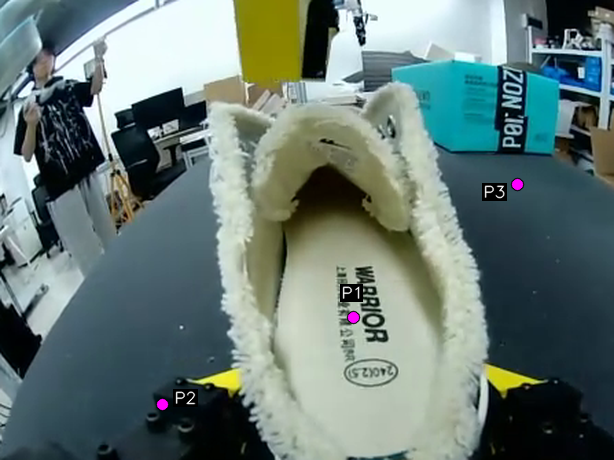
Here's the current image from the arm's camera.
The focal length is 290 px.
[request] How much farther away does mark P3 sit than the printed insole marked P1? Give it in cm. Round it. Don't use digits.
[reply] Sixteen centimetres.
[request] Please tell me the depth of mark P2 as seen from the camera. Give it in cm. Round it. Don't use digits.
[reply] Six centimetres.
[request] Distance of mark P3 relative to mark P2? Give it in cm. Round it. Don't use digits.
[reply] Thirty-five centimetres.
